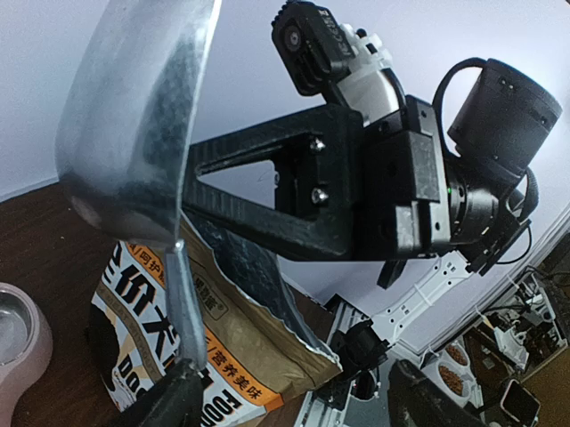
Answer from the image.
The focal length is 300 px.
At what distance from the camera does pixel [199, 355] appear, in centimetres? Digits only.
9.6
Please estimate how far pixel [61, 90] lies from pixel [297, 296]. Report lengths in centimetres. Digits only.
71.1
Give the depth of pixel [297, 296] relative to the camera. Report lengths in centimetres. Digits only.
70.0
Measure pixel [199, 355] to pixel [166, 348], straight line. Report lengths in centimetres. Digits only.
15.8
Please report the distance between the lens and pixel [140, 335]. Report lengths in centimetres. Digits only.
24.1
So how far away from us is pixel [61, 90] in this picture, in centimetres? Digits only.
45.0
